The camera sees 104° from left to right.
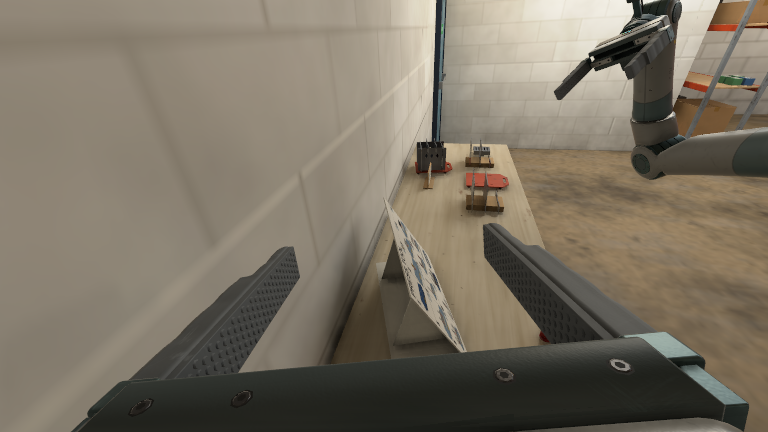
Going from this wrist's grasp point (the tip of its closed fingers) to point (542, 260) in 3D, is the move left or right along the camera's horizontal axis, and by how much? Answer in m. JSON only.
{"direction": "right", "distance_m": 0.069}

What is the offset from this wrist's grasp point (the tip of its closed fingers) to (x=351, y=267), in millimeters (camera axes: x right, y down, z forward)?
(-102, 132, 701)

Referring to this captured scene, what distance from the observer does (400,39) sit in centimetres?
138.2

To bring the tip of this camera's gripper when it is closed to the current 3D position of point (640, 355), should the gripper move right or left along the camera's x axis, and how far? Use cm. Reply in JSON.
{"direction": "right", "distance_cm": 5.3}

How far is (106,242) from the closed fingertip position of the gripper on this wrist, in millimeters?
238

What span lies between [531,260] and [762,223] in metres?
4.004

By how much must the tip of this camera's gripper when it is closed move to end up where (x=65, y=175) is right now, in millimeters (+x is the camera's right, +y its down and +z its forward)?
(-237, -54, 13)

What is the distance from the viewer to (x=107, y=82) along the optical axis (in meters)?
0.242

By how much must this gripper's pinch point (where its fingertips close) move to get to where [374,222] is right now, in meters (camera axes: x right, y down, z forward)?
(-0.040, 0.000, 0.943)

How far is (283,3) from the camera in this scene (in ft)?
1.538

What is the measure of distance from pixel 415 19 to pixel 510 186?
1135mm

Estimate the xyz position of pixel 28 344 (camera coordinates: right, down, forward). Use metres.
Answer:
(-0.245, 0.089, 0.207)

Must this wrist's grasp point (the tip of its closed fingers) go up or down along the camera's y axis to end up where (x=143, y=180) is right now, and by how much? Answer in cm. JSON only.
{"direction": "up", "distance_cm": 5.7}

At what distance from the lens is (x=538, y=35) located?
3648 millimetres

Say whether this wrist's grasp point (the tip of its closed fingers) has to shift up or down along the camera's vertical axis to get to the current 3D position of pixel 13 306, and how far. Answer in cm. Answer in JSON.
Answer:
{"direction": "down", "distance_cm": 3.5}

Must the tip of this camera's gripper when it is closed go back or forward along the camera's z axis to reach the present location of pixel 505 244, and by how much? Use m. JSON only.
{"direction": "back", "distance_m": 0.045}

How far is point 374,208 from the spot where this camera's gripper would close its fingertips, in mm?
930

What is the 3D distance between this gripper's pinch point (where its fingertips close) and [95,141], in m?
0.247

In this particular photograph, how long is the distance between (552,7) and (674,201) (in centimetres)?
250.8

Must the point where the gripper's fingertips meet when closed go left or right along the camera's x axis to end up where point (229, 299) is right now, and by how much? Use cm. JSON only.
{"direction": "left", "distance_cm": 7.5}
